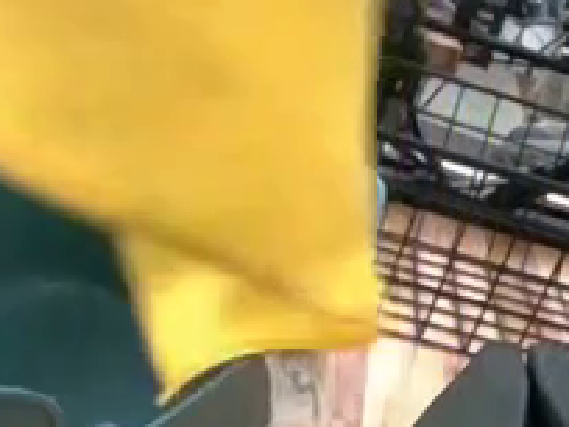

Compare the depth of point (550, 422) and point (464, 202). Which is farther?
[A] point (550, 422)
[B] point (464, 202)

B

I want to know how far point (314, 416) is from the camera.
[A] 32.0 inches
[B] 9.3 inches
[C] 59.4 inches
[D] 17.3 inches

D

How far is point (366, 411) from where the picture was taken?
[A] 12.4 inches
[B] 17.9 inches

B

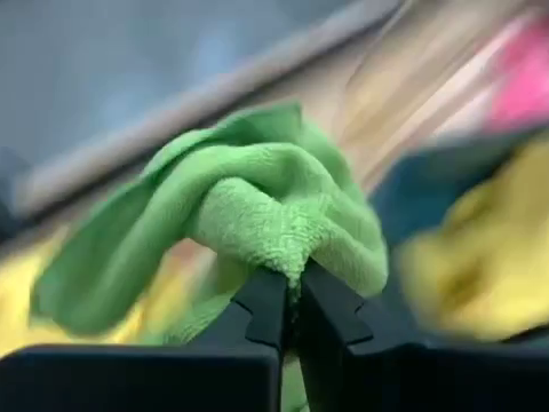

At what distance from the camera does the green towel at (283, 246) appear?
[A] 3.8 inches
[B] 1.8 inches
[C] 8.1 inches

A

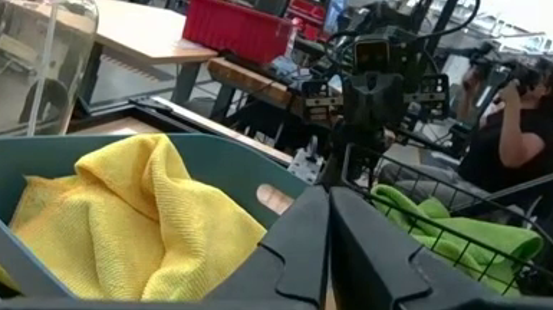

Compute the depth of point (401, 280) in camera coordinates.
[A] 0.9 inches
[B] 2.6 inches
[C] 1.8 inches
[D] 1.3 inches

B

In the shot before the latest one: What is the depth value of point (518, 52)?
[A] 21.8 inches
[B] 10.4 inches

A

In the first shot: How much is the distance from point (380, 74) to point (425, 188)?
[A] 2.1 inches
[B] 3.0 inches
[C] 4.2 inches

C

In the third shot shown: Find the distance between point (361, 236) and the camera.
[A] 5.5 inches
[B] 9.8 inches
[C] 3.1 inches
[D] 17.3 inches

C

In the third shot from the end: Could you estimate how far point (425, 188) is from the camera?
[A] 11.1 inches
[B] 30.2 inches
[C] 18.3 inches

B

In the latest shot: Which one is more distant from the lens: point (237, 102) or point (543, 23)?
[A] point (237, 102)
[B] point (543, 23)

B

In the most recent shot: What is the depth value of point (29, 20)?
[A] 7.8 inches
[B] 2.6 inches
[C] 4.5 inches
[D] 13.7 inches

D

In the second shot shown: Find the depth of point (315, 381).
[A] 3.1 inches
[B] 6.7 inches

A

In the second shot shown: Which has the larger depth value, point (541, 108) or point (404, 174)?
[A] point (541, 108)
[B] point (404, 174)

A

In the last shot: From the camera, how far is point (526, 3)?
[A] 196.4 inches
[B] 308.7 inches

A

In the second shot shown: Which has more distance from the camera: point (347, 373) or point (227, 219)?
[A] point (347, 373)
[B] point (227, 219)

B

